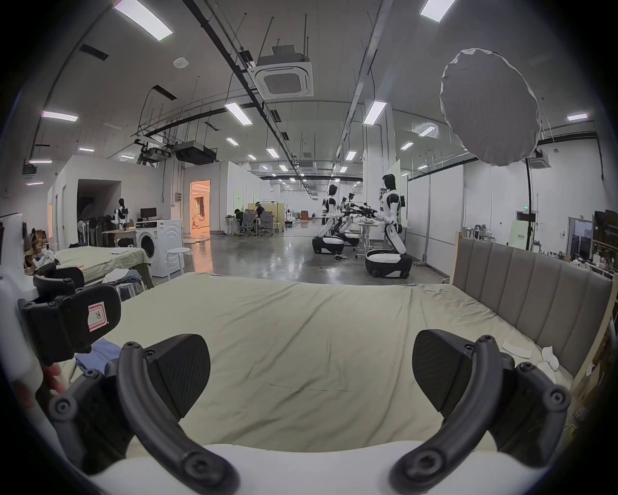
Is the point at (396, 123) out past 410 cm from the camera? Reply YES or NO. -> YES
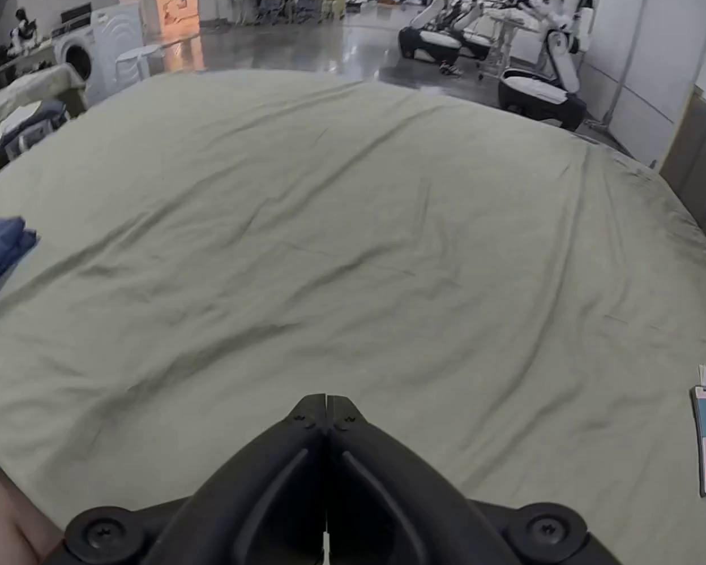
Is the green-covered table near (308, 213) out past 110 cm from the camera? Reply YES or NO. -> NO
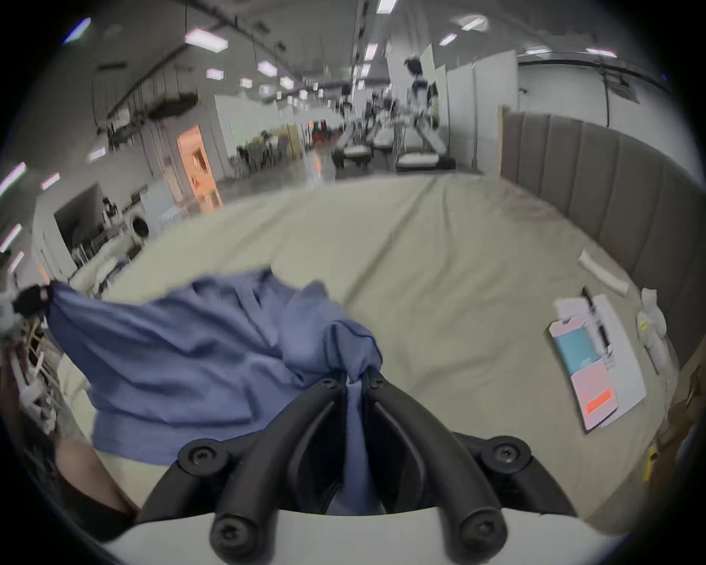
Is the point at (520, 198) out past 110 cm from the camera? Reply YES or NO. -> NO
